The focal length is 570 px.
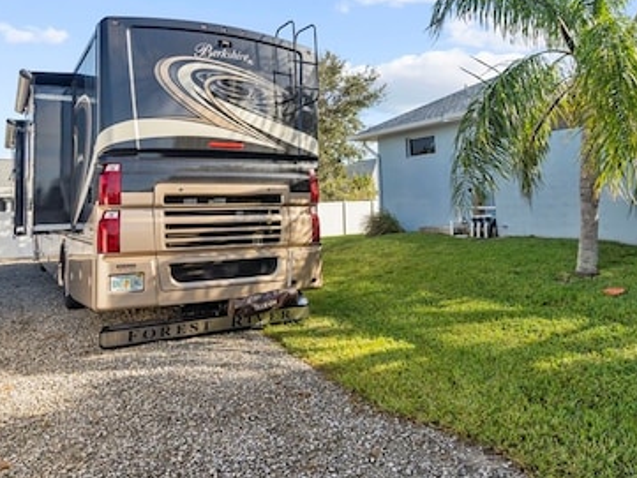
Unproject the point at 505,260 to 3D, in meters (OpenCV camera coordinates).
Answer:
(3.22, 0.37, 9.71)

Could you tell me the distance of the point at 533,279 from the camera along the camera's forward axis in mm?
8139

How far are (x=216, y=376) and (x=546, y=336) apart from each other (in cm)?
331

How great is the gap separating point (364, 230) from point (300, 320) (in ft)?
35.8

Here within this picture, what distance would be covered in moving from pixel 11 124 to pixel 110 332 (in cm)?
565

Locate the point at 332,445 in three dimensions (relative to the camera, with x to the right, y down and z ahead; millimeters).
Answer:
(93, 1336, 3655)

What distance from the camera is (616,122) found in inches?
238

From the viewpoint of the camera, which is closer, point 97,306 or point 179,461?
point 179,461

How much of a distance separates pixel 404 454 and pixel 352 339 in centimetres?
283

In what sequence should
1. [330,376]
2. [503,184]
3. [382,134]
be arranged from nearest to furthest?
[330,376] < [503,184] < [382,134]

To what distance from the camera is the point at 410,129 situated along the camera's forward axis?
53.5 ft

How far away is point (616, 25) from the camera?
6421 mm

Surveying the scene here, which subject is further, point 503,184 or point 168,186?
point 503,184

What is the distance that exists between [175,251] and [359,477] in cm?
331

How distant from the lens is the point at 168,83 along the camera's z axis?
566cm

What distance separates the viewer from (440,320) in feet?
22.1

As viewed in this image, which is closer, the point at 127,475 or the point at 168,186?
the point at 127,475

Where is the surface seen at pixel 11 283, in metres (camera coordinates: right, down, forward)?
(-6.56, 0.95, 12.22)

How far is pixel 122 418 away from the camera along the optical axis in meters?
4.20

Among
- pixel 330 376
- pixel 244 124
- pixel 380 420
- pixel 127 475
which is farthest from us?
pixel 244 124

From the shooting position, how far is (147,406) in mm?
4439

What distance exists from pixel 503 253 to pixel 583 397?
644 centimetres

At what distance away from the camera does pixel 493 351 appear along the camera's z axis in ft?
17.7
